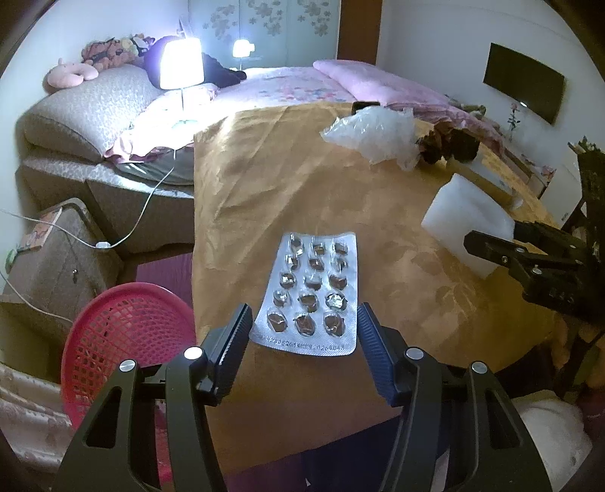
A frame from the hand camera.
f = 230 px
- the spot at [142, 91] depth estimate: 82 cm
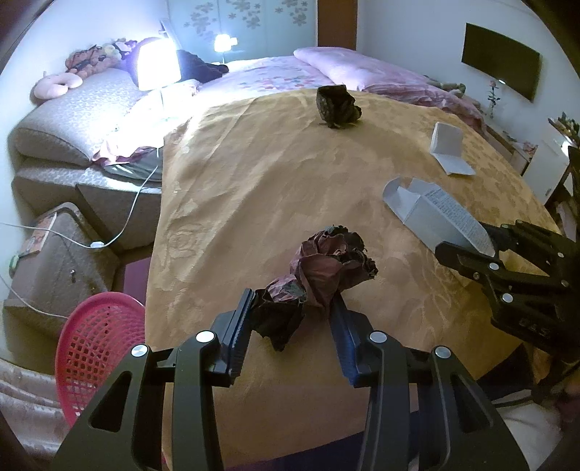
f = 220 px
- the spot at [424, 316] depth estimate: 12 cm
